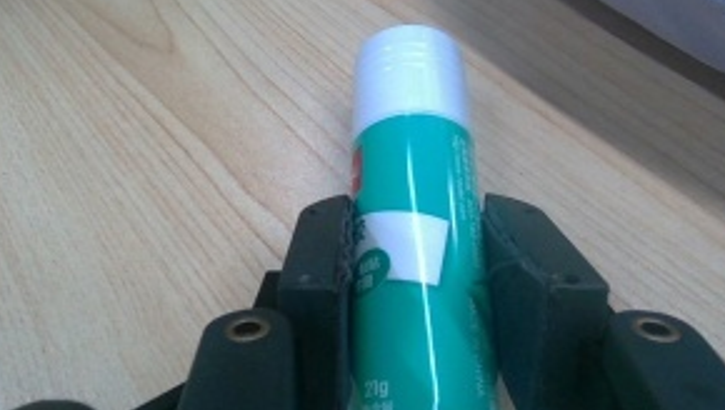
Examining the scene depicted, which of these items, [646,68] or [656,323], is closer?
[656,323]

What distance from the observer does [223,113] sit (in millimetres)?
141

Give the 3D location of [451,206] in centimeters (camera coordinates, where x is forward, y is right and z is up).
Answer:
(8.5, 1.4, 0.0)

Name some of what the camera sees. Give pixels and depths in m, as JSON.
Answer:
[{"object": "glue stick", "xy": [411, 273], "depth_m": 0.079}]

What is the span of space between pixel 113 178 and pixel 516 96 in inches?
4.00

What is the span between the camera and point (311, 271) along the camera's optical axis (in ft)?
0.236

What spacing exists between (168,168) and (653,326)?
4.29 inches

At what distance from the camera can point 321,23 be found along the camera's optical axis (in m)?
0.157

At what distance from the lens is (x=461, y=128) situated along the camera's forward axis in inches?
3.72

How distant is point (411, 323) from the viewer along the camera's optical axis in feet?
0.246

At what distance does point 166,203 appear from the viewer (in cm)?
12.7

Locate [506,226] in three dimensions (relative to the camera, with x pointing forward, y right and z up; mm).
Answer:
(83, 22, -3)

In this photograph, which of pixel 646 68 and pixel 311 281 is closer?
pixel 311 281

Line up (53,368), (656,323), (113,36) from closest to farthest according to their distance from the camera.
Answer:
(656,323) → (53,368) → (113,36)

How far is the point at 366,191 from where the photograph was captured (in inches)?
3.51

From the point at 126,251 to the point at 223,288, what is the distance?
0.99 inches

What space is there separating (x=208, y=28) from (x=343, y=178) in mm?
68

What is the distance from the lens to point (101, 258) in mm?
120
